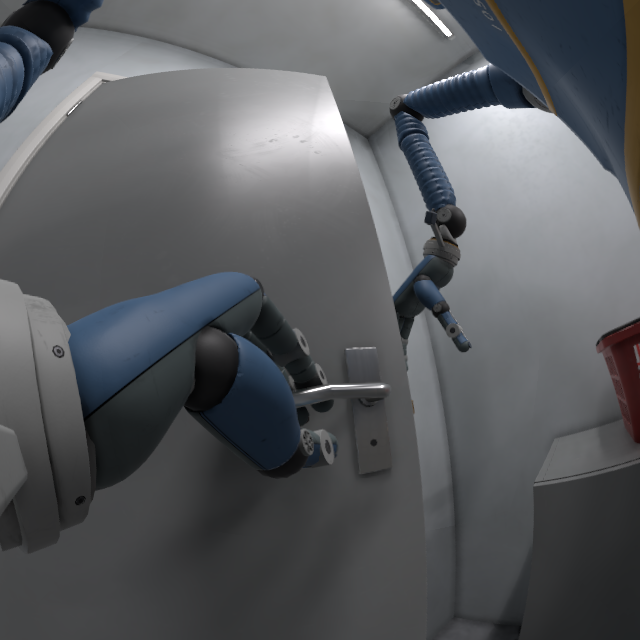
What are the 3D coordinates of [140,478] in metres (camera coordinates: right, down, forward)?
(-0.193, 0.170, 0.225)

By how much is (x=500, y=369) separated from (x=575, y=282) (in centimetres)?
39.0

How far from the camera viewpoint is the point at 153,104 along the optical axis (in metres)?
0.464

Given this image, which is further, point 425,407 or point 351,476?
point 425,407

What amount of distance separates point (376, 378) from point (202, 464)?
221 mm

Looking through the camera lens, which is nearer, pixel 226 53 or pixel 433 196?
pixel 433 196

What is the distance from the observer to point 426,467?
782mm

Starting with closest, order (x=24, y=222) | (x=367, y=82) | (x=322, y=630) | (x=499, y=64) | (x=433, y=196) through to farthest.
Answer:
(x=322, y=630)
(x=499, y=64)
(x=24, y=222)
(x=433, y=196)
(x=367, y=82)

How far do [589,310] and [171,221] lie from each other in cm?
106.0

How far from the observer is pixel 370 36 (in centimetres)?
87.4

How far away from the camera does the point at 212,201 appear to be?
378 mm

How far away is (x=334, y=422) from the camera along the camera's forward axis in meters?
0.300

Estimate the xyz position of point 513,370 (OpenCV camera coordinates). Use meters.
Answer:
(0.637, 0.166, 0.762)

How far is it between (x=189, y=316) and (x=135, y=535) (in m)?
0.294

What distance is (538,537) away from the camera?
29.4 centimetres

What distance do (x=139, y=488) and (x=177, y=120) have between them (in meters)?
0.667

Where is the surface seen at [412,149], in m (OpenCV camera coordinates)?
(0.242, -0.445, 0.613)

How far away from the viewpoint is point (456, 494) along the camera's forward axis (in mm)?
816

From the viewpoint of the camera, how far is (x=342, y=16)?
2.516 feet

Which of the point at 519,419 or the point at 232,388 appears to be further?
the point at 519,419

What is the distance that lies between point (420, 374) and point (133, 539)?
3.020 ft

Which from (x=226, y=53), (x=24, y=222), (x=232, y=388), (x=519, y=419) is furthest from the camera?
(x=226, y=53)

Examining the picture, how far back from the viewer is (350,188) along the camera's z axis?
1.486 feet
